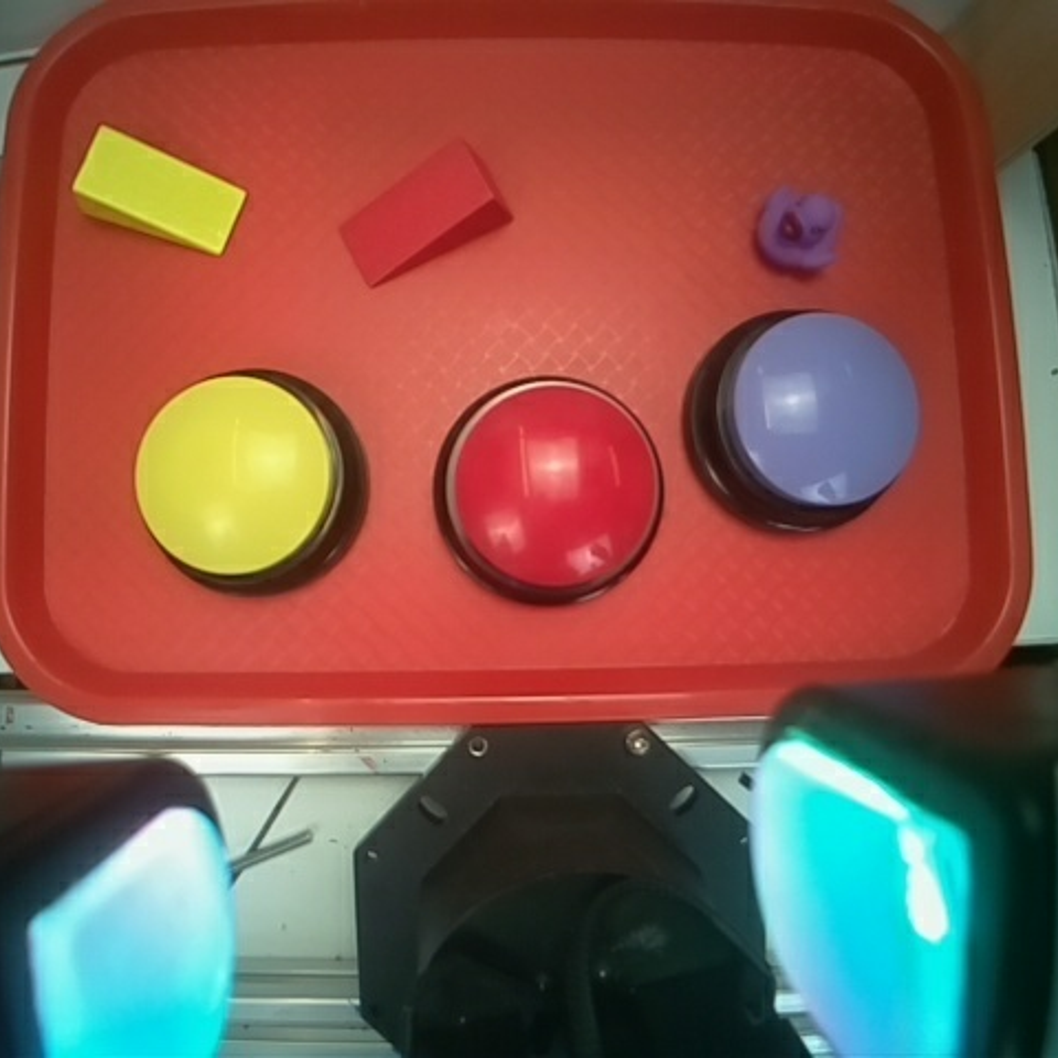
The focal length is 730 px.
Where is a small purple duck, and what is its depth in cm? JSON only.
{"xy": [799, 228], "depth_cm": 27.9}
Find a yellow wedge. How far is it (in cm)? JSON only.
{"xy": [159, 190], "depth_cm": 27.7}
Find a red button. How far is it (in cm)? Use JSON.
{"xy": [554, 486], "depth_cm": 25.9}
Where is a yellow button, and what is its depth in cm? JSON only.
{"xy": [243, 477], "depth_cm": 25.7}
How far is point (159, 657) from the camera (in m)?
0.29
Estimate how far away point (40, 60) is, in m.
0.28
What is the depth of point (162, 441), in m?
0.26
